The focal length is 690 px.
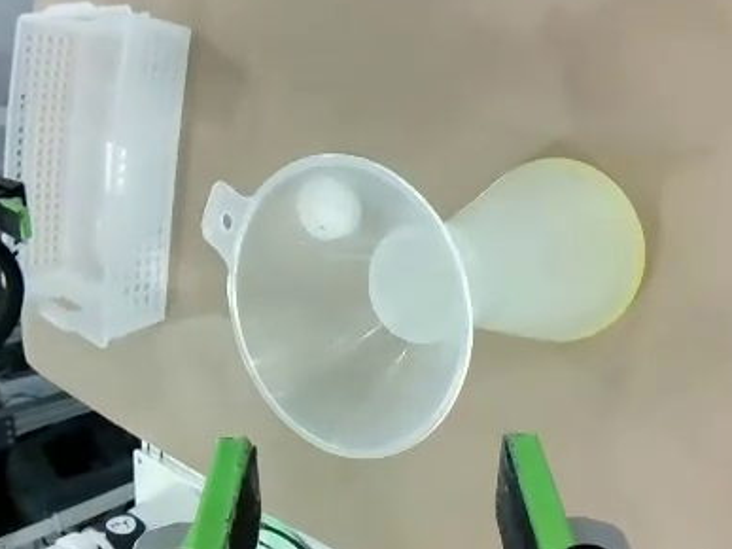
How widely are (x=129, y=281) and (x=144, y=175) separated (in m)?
0.09

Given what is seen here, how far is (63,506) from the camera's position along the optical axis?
195.7 cm

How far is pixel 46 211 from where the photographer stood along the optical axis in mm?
687

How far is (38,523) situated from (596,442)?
6.570 ft

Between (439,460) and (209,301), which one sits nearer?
(439,460)

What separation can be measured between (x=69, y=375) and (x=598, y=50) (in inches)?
26.10

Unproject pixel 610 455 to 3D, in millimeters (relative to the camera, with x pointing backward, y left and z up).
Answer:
(-389, -149, -109)

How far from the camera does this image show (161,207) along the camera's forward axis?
584 mm

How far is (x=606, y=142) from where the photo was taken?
0.37 metres

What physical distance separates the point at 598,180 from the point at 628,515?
205 millimetres

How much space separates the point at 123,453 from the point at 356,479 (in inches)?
75.24

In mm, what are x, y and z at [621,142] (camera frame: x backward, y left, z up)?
(-365, -144, 75)

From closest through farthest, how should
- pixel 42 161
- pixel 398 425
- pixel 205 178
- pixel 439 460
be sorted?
pixel 398 425, pixel 439 460, pixel 205 178, pixel 42 161

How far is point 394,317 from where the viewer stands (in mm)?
265

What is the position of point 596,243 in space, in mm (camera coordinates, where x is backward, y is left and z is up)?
(-319, -112, 15)

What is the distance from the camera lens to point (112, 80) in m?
0.63

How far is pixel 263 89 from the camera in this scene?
51.3 centimetres

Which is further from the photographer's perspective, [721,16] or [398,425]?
[721,16]

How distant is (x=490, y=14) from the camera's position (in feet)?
1.31

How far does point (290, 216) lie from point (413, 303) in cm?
5.9

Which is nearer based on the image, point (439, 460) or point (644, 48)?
point (644, 48)

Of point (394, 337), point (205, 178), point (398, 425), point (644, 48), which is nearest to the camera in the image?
point (398, 425)

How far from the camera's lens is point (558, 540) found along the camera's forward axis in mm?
104
